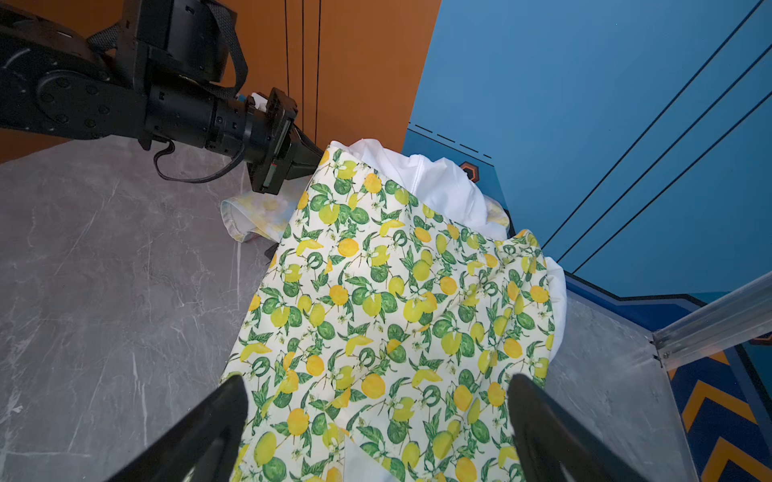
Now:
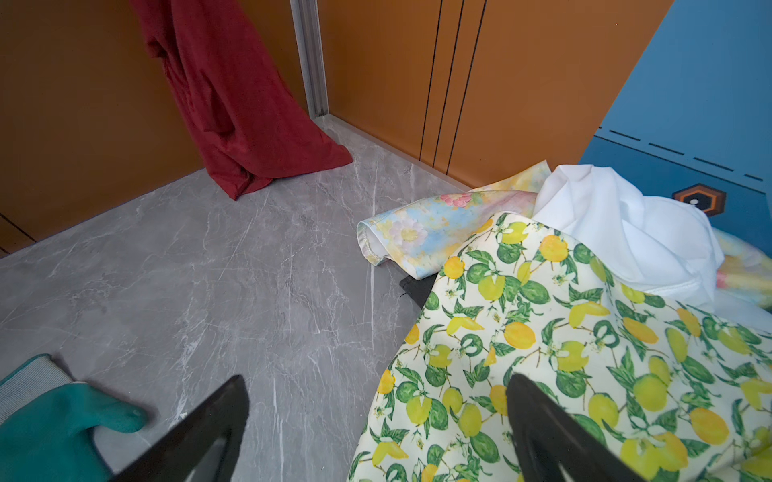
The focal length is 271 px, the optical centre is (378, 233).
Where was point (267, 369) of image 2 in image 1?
[124, 346]
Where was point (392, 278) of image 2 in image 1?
[258, 251]
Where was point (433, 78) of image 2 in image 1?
[289, 74]
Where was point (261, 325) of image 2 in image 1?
[114, 310]
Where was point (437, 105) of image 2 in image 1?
[297, 99]
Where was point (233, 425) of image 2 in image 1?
on the gripper
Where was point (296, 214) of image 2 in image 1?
[154, 202]
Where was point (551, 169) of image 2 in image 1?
hidden
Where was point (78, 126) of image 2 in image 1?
out of view
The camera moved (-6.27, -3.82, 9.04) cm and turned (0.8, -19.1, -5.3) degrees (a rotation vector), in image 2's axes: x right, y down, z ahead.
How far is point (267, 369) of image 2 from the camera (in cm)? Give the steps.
Match in image 1: (124, 346)
Lens distortion: small, but non-square pixels can throw off triangulation
Depth by eye ≈ 31.1 cm
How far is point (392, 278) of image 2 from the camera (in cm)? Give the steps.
Match in image 1: (258, 251)
Lens distortion: small
With the camera's turn undone = (258, 251) rotated by (-0.8, 19.1, 5.3) degrees = (354, 247)
Shift in x = 354 - 392 = -38 px
Pixels from centre = 354 - 378 = -24 px
Depth = (focal length * move right - pixels from centre * move ahead) / shift = (271 * (-6.27) - (-24) * 9.04) / (-38) = (-1699.17 - (-216.96)) / (-38) = -1482.21 / (-38) = 39.0 cm
